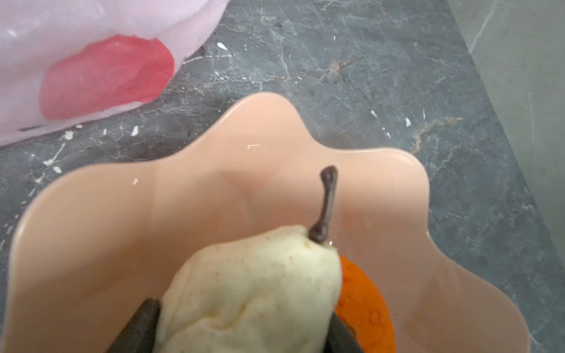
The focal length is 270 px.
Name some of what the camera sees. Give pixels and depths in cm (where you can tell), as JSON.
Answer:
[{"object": "cream pear", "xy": [252, 271]}, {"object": "peach scalloped dish", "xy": [245, 167], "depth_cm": 14.5}]

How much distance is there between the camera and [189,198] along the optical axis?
13.0 cm

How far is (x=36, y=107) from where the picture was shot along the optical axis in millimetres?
80

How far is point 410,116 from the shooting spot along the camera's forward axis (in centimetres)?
31.4

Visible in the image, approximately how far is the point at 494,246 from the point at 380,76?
196 millimetres

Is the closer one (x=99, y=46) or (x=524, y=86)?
(x=99, y=46)

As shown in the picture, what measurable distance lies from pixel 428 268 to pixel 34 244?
0.200 meters

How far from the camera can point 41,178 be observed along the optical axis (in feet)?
0.414

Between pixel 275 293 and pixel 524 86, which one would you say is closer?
pixel 275 293

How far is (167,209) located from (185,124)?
75mm

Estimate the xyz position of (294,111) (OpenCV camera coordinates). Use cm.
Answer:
(0.5, -3.3, 14.5)

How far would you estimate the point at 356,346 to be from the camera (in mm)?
82

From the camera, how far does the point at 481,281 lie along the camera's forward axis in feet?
0.586

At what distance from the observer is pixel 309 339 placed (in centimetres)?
7.9

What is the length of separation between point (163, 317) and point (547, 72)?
21.47 inches

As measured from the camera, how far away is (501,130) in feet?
1.323

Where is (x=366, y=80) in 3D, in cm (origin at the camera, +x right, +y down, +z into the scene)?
(8.5, -9.5, 29.6)

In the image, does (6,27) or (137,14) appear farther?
(137,14)
